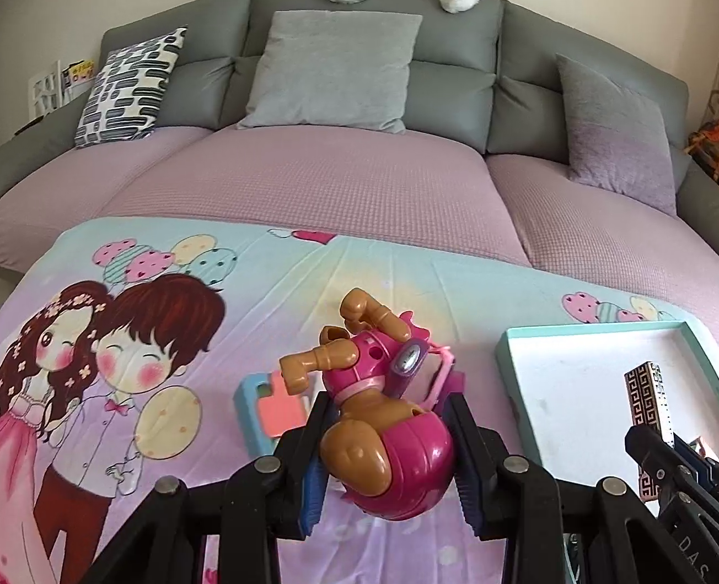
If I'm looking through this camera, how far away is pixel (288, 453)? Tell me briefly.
0.083 m from the camera.
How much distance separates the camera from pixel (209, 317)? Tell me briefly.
Maybe 0.294 m.
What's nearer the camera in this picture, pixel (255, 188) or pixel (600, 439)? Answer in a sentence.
Pixel (600, 439) is nearer the lens.
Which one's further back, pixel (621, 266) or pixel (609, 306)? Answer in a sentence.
Pixel (621, 266) is the farther one.
